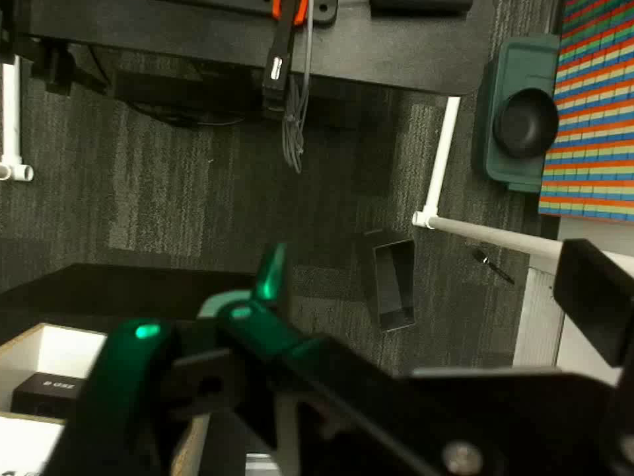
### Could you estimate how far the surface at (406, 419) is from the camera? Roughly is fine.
7 cm

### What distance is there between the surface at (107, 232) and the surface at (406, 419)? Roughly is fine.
109 cm

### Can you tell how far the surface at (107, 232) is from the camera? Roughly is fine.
106 cm

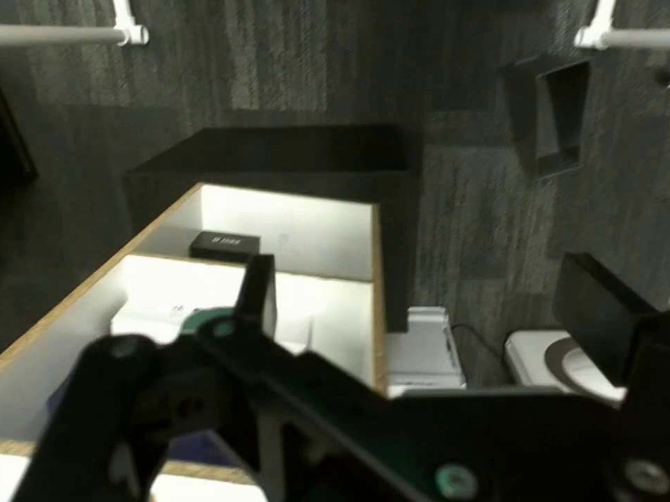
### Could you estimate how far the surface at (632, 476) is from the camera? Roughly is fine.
7 cm

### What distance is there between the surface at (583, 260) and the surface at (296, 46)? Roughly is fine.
92 cm

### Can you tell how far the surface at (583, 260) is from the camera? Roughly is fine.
15 cm

